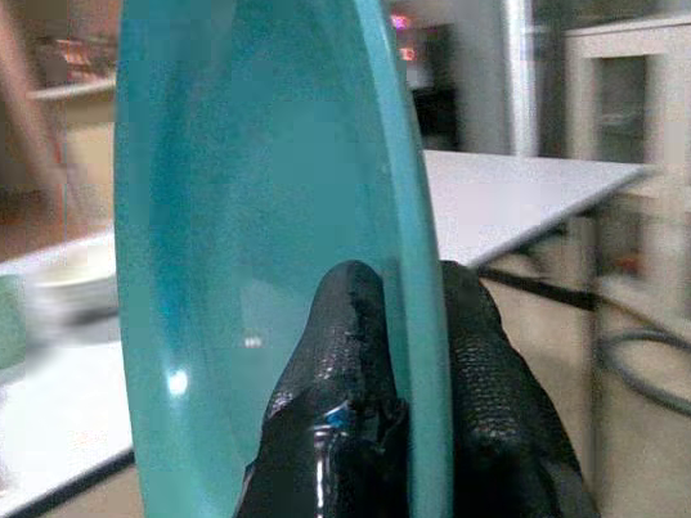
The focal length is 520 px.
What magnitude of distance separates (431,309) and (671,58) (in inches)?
50.21

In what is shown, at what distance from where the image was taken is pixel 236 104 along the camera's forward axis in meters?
0.146

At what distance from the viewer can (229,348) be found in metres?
0.182

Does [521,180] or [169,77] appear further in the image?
[521,180]

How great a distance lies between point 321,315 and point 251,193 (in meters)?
0.081

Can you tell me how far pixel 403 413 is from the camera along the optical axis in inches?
2.47

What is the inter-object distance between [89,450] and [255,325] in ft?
0.969

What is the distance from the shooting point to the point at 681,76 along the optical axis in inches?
41.41

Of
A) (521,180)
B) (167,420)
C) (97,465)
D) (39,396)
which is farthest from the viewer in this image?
(521,180)

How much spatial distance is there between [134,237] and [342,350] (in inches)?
6.24

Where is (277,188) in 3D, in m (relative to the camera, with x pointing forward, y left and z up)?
(0.134, 0.018, 0.018)

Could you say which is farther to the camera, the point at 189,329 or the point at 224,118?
the point at 189,329

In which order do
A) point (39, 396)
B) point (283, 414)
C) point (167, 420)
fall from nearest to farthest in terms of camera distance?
point (283, 414) → point (167, 420) → point (39, 396)

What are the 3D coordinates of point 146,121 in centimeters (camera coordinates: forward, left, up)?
(18.0, 6.9, 4.8)

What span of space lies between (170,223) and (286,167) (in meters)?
0.087

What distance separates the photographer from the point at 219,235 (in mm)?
176

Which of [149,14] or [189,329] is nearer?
[149,14]

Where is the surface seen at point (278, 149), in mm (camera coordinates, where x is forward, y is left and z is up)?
(129, 17, 27)

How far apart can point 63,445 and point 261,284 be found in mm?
331

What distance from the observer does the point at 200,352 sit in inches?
7.88

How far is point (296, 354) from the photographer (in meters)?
0.073

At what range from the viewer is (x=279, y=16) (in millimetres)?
112

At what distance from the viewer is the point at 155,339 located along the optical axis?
0.207 meters
